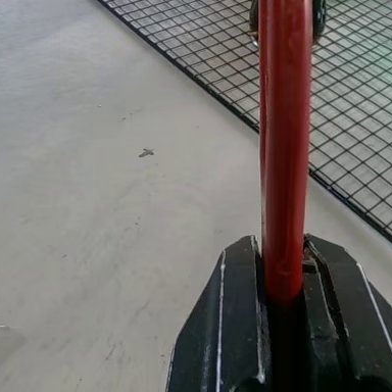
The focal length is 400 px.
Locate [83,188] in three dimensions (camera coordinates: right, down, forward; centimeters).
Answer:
(-6.0, -0.4, 22.4)

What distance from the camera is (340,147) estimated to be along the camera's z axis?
23.8 centimetres

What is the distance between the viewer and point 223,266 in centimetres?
7.7

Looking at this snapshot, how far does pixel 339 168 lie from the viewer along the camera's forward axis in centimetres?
22.8

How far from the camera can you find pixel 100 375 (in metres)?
0.163

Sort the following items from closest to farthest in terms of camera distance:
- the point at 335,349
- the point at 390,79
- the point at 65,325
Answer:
the point at 335,349 < the point at 65,325 < the point at 390,79

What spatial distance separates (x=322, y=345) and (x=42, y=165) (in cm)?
20.8

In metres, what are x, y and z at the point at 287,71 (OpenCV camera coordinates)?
(0.014, -0.019, 0.062)

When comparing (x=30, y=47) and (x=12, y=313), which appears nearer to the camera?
(x=12, y=313)

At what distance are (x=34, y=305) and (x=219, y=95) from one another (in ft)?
0.542

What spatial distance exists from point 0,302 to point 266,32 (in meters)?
0.171

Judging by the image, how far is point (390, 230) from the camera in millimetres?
200

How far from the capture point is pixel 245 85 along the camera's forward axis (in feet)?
0.909

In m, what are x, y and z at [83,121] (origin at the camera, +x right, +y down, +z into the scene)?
(-0.068, -0.045, 0.257)

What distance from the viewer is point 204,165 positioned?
23.2 centimetres

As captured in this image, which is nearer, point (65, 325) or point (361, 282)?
point (361, 282)

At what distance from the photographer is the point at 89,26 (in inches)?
12.68

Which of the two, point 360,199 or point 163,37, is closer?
point 360,199

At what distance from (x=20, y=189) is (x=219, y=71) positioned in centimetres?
15.0

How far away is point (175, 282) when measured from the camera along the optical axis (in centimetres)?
18.7

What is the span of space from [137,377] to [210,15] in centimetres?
27.8

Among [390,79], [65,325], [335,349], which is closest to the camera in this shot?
[335,349]

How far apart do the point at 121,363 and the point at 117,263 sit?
4.6 cm
